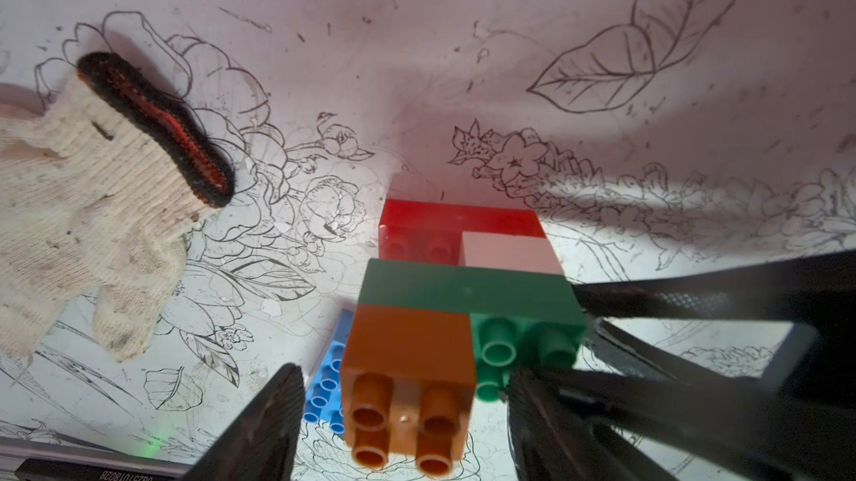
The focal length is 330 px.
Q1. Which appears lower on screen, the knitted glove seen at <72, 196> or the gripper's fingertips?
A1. The gripper's fingertips.

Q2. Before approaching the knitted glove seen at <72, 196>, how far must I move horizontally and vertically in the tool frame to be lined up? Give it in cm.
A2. Left: 14.6 cm and up: 2.5 cm.

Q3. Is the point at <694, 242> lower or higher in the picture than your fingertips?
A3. Higher.

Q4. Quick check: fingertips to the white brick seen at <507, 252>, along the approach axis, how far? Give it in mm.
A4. 30 mm.

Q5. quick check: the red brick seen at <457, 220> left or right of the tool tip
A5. Right.

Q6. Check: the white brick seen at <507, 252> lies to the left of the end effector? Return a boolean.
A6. False

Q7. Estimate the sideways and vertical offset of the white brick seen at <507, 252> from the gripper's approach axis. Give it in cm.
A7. Right: 3.4 cm and up: 2.2 cm.

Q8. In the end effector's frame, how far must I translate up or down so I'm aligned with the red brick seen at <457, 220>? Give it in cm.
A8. Up: 2.2 cm.

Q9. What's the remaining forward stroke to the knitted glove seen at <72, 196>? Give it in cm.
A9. 6.5 cm.

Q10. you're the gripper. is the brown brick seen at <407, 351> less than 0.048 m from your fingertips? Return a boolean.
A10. True

